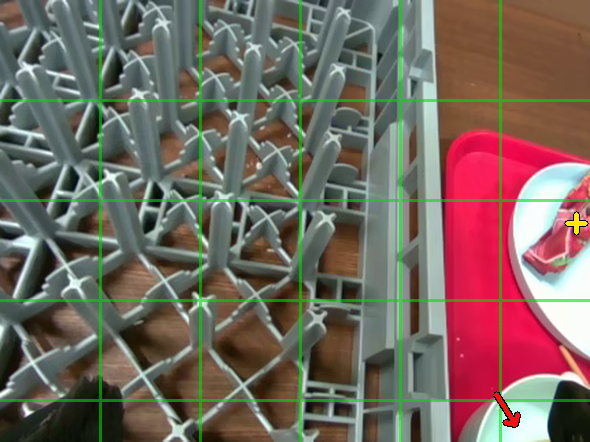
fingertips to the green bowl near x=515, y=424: 21.6cm
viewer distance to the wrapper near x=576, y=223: 37.4cm
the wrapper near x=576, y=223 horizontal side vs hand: right
